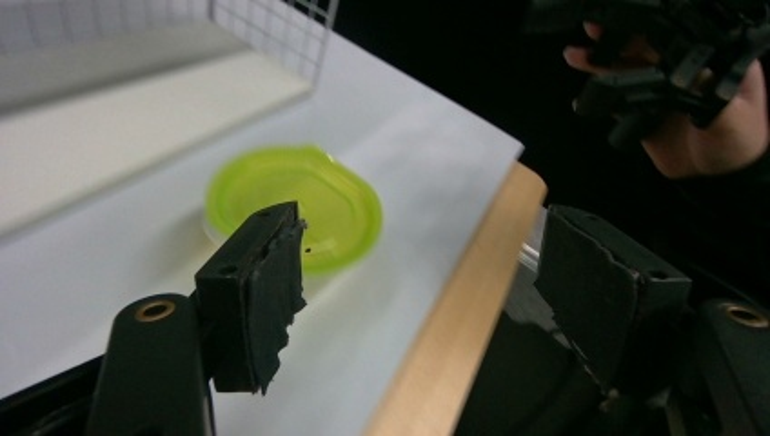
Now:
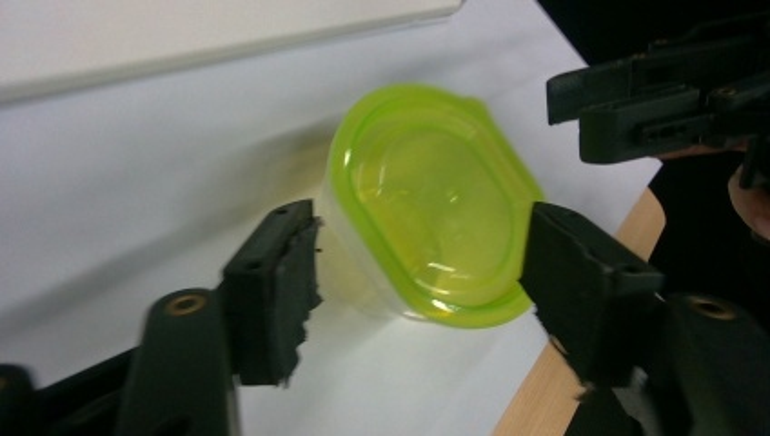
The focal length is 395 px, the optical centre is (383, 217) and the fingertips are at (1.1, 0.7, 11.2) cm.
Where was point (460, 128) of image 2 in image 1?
[299, 165]
